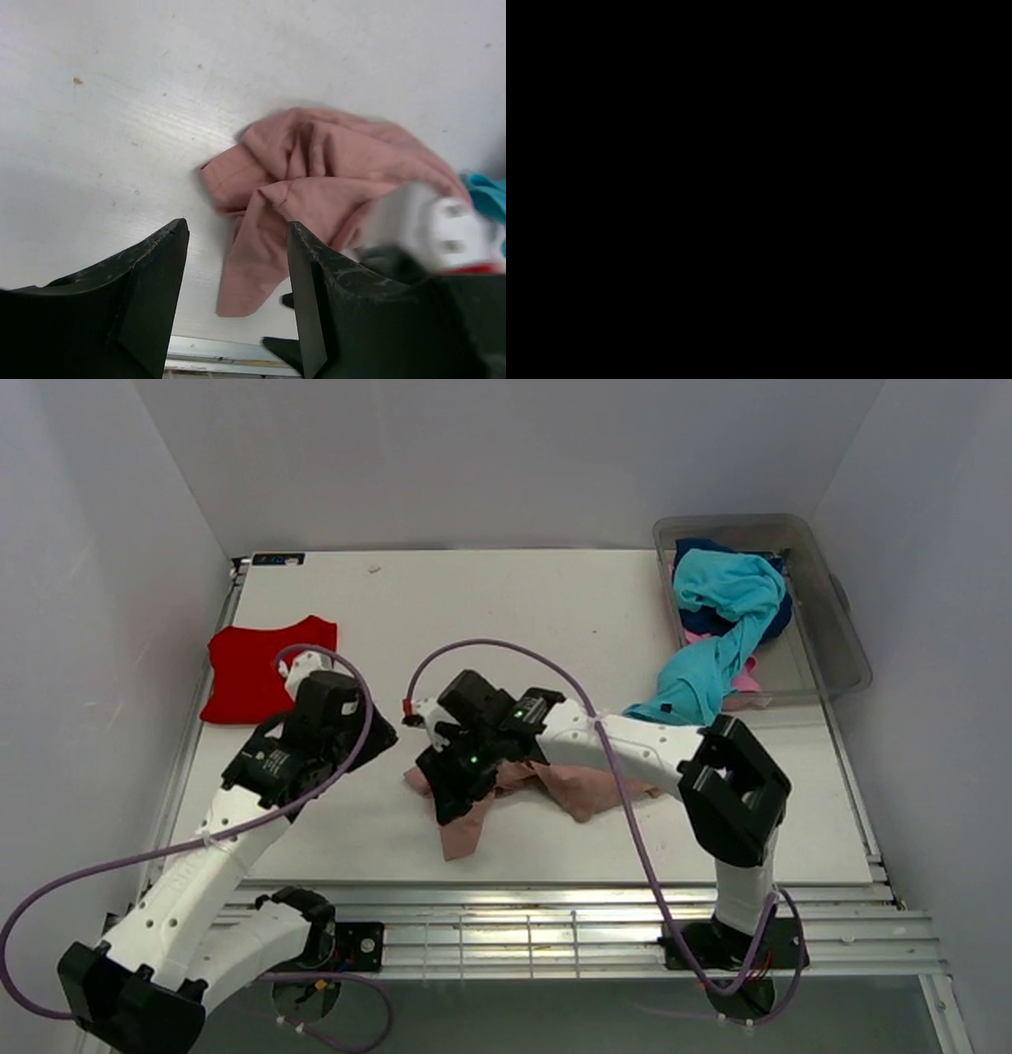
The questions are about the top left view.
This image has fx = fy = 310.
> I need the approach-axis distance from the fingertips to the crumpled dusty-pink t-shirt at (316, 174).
13.0 cm
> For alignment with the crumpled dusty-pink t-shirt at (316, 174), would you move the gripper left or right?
right
